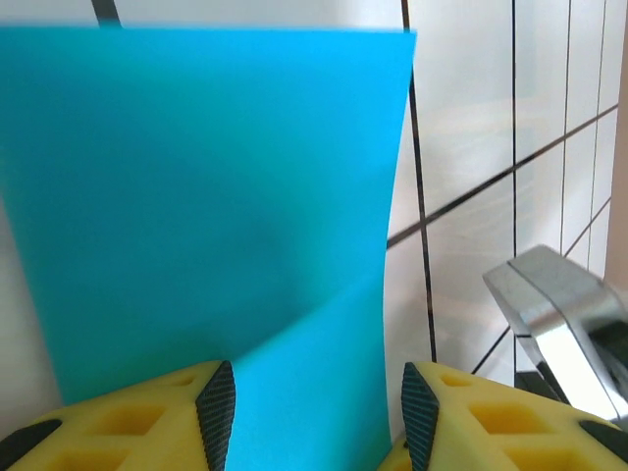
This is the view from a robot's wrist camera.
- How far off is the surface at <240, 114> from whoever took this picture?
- Its depth is about 0.091 metres.
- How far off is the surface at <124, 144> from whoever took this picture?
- Its depth is about 0.074 metres.
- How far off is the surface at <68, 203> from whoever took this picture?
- Its depth is about 0.069 metres.
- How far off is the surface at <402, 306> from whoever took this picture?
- Its depth is about 0.153 metres.
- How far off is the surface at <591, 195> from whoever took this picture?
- Its depth is about 0.363 metres.
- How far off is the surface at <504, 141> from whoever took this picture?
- Its depth is about 0.205 metres.
